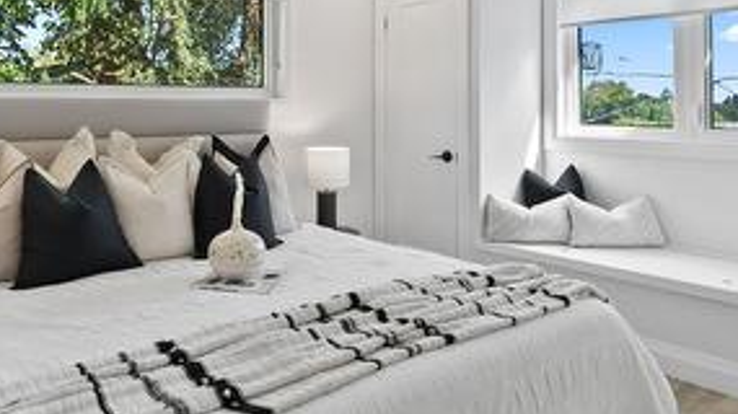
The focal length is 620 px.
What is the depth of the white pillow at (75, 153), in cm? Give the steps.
Endpoints: (93, 134), (51, 181)
Real size: about 28.1 cm
Apparent size = sqrt((93 - 51)^2 + (181 - 134)^2) = 63 px
Depth = focal length * real size / apparent size = 620 * 28.1 / 63 = 276.5 cm
